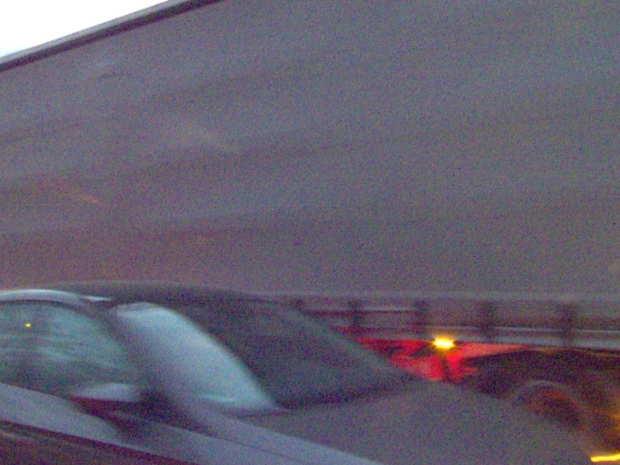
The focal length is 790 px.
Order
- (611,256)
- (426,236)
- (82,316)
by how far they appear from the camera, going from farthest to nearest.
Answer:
(426,236) > (82,316) > (611,256)

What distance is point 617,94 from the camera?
5014 mm

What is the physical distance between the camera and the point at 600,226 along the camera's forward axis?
5.06 meters

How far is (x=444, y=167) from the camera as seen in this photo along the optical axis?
5718 mm

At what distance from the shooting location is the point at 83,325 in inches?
207

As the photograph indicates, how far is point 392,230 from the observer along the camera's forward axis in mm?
5944

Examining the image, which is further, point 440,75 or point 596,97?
point 440,75

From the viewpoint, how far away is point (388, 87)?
5931 millimetres

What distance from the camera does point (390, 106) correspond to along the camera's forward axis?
19.5 ft

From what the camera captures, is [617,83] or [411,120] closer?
[617,83]

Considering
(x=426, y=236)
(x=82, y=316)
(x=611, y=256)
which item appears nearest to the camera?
(x=611, y=256)

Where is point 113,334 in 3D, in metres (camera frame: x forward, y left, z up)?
(5.24, 1.34, -0.67)

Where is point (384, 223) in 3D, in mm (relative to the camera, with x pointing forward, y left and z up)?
(5973, -544, 57)

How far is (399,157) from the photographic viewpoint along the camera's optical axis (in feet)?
19.3

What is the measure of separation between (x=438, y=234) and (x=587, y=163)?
3.61 feet

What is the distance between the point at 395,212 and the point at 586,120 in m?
1.46

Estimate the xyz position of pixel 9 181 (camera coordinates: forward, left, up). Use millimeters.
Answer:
(8930, 3496, 583)

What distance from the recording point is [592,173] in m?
5.08

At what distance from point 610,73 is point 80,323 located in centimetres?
377

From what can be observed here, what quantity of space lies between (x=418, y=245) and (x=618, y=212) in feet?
4.55

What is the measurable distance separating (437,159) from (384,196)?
1.67ft

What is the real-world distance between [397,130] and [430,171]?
388 mm

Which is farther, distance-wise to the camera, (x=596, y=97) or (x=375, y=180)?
(x=375, y=180)
